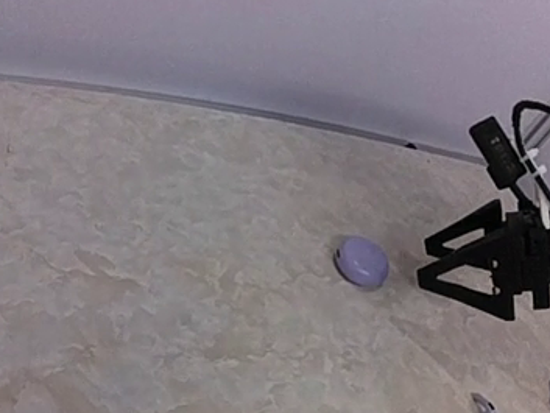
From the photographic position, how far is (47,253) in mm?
340

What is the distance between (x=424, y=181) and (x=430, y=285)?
263 mm

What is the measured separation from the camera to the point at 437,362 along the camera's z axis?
43.5 cm

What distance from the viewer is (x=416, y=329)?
1.493 feet

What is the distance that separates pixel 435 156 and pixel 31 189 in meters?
0.544

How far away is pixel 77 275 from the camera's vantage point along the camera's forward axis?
0.339m

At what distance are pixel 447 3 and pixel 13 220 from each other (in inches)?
20.59

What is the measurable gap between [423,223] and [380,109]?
0.190 meters

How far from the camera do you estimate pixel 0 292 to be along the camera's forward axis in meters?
0.303

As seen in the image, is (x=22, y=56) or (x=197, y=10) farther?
(x=197, y=10)

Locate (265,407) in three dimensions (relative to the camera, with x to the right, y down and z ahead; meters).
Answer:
(-0.007, 0.127, 0.332)

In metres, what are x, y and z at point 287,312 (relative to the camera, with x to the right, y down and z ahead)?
(0.009, 0.078, 0.402)

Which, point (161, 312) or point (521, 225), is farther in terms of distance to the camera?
point (521, 225)

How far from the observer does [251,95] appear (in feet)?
2.016

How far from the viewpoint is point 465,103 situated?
75.2 cm

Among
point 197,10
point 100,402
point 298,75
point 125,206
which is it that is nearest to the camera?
point 100,402

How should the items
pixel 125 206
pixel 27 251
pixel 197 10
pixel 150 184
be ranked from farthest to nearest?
pixel 197 10
pixel 150 184
pixel 125 206
pixel 27 251

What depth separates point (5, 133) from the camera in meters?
0.398

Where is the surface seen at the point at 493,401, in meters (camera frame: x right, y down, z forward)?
(0.190, 0.167, 0.432)

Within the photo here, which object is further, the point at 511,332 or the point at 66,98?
the point at 511,332

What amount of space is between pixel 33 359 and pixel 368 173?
1.380 ft

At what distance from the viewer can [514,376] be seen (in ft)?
1.548

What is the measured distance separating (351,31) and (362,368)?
1.232 feet
